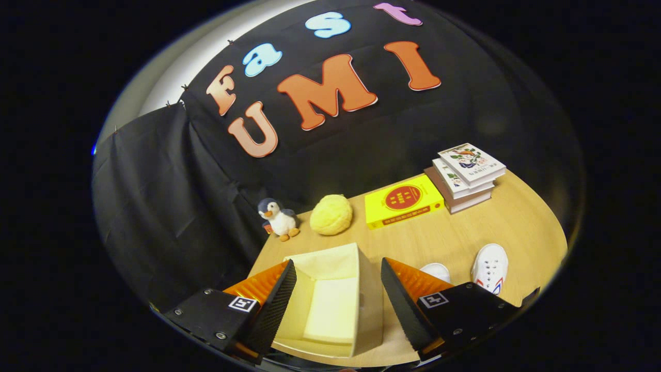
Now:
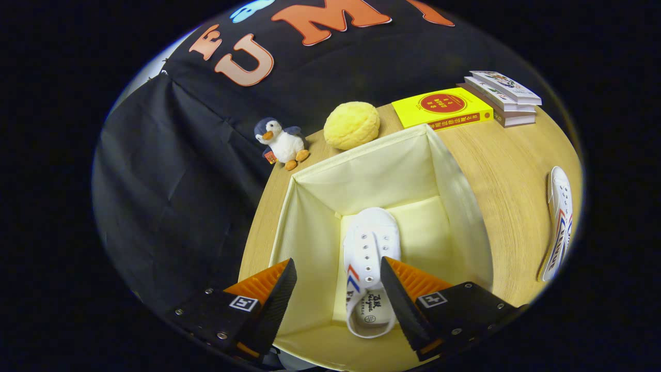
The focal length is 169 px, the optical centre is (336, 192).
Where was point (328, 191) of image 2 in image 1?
[305, 268]
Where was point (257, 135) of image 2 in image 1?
[260, 211]
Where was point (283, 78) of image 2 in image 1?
[284, 158]
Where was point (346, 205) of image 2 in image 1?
[317, 274]
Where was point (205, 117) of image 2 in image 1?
[216, 174]
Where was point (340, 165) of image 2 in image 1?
[311, 257]
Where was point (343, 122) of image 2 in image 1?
[323, 217]
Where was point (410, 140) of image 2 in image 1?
[348, 250]
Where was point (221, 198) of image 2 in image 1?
[221, 248]
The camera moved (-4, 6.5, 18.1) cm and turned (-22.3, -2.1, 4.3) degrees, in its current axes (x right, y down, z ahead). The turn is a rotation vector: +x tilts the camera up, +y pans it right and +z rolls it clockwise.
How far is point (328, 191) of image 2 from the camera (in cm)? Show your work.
In image 1: (305, 268)
Lens distortion: too large to triangulate
Estimated depth ≈ 26.8 cm
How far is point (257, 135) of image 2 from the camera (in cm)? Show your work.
In image 1: (260, 211)
Lens distortion: too large to triangulate
Estimated depth ≈ 47.7 cm
